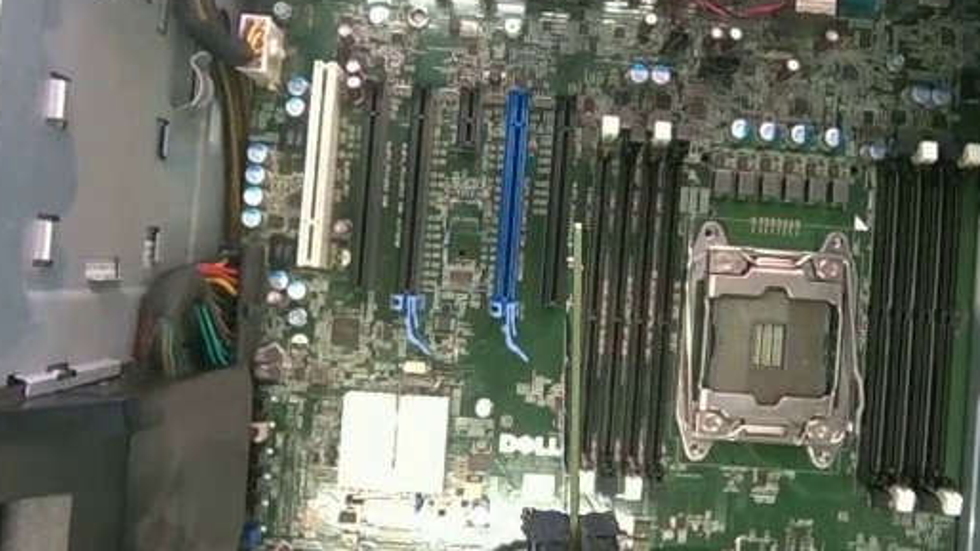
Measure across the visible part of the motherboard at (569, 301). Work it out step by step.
Real size: about 30.4 cm
Edge pixels: (270, 286), (967, 321)
Apparent size = sqrt((967 - 270)^2 + (321 - 286)^2) = 698 px
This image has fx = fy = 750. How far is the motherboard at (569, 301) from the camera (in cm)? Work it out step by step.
Distance from the camera = focal length * real size / apparent size = 750 * 30.4 / 698 = 32.7 cm
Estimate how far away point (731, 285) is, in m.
0.321
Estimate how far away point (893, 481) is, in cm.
31.8
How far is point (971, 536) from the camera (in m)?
0.322
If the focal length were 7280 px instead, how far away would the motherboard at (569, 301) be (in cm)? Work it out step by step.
Distance from the camera = focal length * real size / apparent size = 7280 * 30.4 / 698 = 317.1 cm
